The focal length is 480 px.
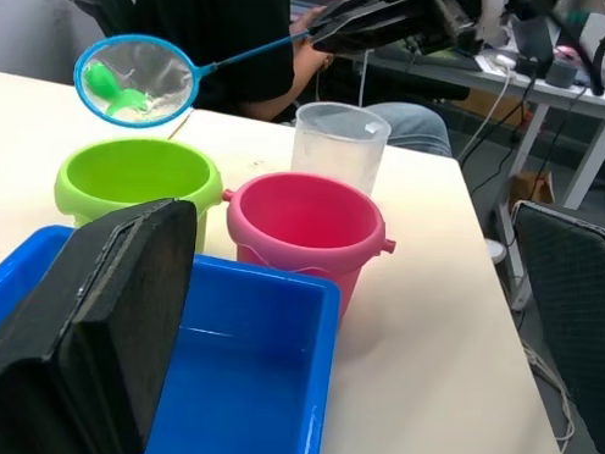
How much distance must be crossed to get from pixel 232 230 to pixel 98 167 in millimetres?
95

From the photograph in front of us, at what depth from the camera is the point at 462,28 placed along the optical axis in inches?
10.39

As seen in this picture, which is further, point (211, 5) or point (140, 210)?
point (211, 5)

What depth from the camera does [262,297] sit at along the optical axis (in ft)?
0.909

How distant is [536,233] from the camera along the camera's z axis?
0.087 metres

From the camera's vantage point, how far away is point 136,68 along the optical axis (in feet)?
1.043

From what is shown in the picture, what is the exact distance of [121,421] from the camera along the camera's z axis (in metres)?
0.065

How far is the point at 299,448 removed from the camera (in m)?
0.159

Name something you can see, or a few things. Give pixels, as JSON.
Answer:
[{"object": "seated person", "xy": [229, 10]}, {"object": "clear cup", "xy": [342, 144]}]

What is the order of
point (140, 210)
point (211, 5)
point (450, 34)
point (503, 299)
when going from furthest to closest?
point (211, 5), point (503, 299), point (450, 34), point (140, 210)

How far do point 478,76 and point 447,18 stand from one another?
790 millimetres

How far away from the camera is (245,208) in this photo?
31.8cm

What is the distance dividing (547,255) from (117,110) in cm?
29.5

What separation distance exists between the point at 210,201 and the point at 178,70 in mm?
90

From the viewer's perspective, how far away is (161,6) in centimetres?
88.2

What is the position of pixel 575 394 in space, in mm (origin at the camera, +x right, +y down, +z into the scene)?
(45, 28, 76)

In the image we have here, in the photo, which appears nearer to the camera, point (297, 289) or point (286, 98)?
point (297, 289)

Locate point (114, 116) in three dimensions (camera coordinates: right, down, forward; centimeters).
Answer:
(-12.1, -7.1, 31.5)
